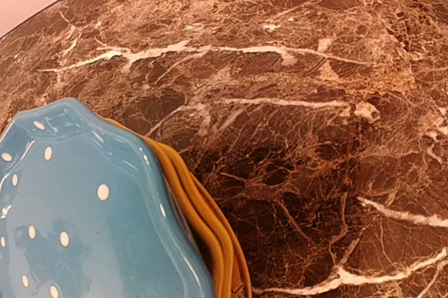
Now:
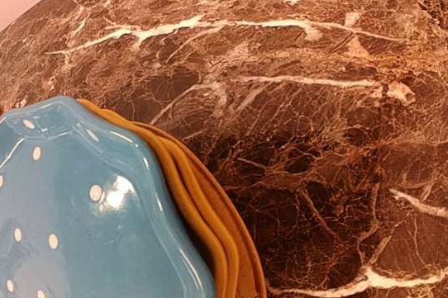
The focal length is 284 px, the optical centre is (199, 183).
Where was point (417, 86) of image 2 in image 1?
[382, 105]
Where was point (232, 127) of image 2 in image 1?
[216, 145]
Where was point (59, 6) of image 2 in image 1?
[51, 24]
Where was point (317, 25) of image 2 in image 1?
[293, 51]
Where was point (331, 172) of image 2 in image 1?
[303, 183]
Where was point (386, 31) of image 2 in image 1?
[355, 56]
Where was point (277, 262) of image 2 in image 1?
[258, 265]
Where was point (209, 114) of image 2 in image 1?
[194, 133]
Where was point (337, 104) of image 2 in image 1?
[309, 123]
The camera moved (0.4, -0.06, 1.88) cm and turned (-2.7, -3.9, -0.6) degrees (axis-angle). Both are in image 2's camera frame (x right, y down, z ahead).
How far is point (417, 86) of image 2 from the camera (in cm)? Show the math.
Match in image 1: (382, 105)
Lens distortion: too large to triangulate
Depth: about 12.0 cm
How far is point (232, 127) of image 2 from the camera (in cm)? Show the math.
Match in image 1: (216, 145)
Lens distortion: small
Corrected for the turn = (216, 145) rotated by (2.7, 3.9, 0.6) degrees = (236, 131)
Disparity in x = 236 - 232 = 4 px, too small to triangulate
Depth: about 16.5 cm
